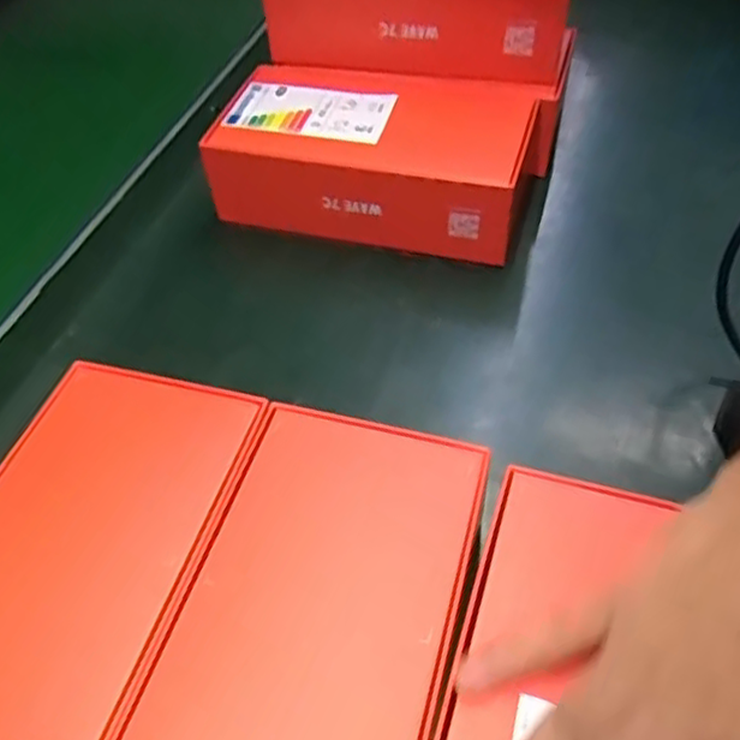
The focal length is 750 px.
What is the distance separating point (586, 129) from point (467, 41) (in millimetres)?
134

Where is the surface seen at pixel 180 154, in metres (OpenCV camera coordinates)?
(-0.126, -0.143, 0.499)

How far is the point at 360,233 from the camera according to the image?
443 mm

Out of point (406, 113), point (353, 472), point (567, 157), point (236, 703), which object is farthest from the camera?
point (567, 157)

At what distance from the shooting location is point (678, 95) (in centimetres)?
54.5

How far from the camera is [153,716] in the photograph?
251 millimetres

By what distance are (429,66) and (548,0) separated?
0.080 meters

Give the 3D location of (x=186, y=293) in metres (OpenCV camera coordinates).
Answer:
(-0.107, -0.045, 0.441)

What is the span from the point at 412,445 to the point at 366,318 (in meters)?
0.136

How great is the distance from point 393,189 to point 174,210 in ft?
0.498

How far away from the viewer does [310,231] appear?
1.483ft

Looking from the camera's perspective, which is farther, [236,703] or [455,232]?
[455,232]

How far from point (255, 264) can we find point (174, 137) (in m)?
0.123

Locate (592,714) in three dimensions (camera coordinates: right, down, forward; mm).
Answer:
(63, 97, 212)

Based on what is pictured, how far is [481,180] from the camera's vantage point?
1.301ft

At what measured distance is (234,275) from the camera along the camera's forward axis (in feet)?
1.458

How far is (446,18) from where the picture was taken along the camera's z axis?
436 millimetres

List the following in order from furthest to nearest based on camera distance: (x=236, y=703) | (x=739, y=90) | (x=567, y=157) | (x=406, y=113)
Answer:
(x=739, y=90)
(x=567, y=157)
(x=406, y=113)
(x=236, y=703)

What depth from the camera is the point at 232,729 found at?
0.254 metres

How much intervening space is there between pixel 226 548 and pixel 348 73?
0.317 metres

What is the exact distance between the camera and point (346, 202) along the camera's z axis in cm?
43.0

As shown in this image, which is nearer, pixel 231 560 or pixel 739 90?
pixel 231 560
